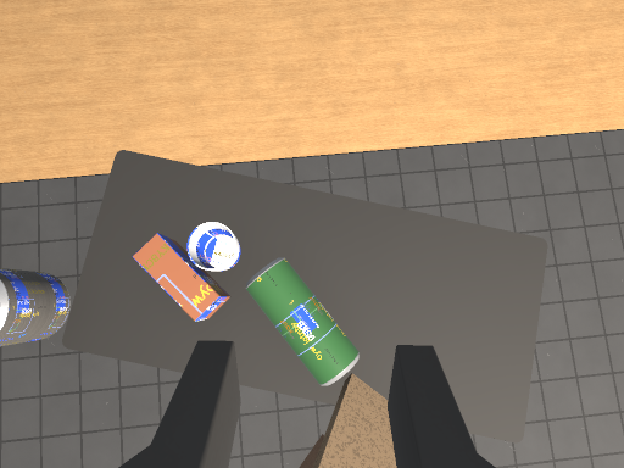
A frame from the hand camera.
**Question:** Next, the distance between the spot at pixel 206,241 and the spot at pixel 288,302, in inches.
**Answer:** 4.8

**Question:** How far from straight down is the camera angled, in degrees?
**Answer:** 8

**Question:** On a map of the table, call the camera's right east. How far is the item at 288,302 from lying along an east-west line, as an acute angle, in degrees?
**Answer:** 51

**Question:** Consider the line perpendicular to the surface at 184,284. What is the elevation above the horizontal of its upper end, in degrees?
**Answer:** 90

